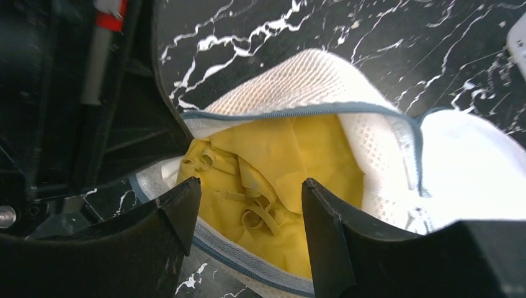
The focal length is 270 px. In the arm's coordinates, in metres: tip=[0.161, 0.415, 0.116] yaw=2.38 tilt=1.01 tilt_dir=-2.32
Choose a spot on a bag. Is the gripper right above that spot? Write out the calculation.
Bag: pixel (304, 81)
Going straight down, the gripper lands at: (253, 184)
Gap right in the picture ≈ 0.036 m
Gap up in the picture ≈ 0.067 m
Picture right, in the arm's axes = (cos(yaw), sin(yaw)) = (cos(2.38), sin(2.38)) = (-0.724, 0.690)
Picture up, in the arm's axes = (-sin(yaw), cos(yaw)) = (-0.690, -0.724)
Move = gap right · picture right + gap up · picture up = 0.036 · (-0.724, 0.690) + 0.067 · (-0.690, -0.724) = (-0.072, -0.024) m
Target = tip + move = (0.161, 0.415) + (-0.072, -0.024) = (0.089, 0.391) m
Length of the move = √((-0.072)² + (-0.024)²) = 0.076 m
Lined up (within 0.02 m)? 0.076 ≥ 0.02, so no
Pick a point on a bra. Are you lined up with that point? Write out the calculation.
Bra: pixel (292, 155)
Going straight down, the gripper lands at: (253, 184)
Gap right in the picture ≈ 0.028 m
Gap up in the picture ≈ 0.020 m
Picture right, in the arm's axes = (cos(yaw), sin(yaw)) = (cos(2.38), sin(2.38)) = (-0.724, 0.690)
Picture up, in the arm's axes = (-sin(yaw), cos(yaw)) = (-0.690, -0.724)
Move = gap right · picture right + gap up · picture up = 0.028 · (-0.724, 0.690) + 0.020 · (-0.690, -0.724) = (-0.034, 0.005) m
Target = tip + move = (0.161, 0.415) + (-0.034, 0.005) = (0.127, 0.420) m
Length of the move = √((-0.034)² + 0.005²) = 0.034 m
Lined up (within 0.02 m)? 0.034 ≥ 0.02, so no
